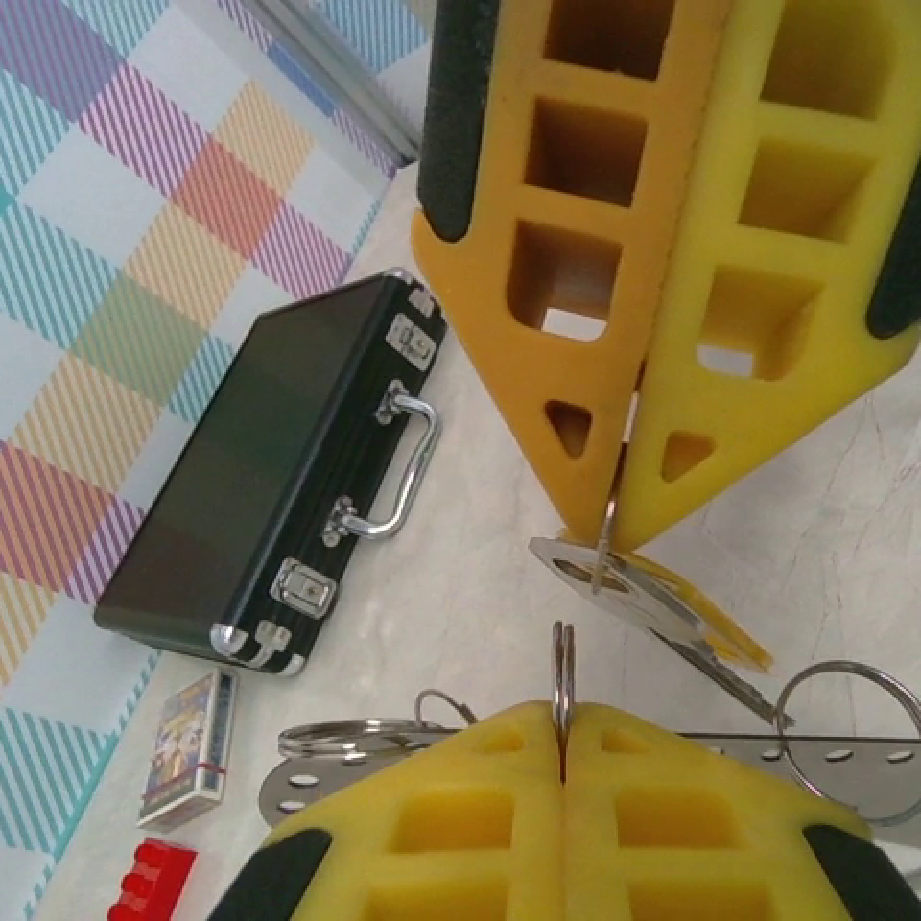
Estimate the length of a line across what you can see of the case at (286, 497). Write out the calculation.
Physical size ≈ 29.6 cm
Endpoints: (199, 654), (410, 277)
Apparent size = √((410 - 199)² + (654 - 277)²) = 432 px
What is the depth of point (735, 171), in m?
0.068
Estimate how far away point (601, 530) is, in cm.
8.1
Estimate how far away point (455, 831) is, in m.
0.074
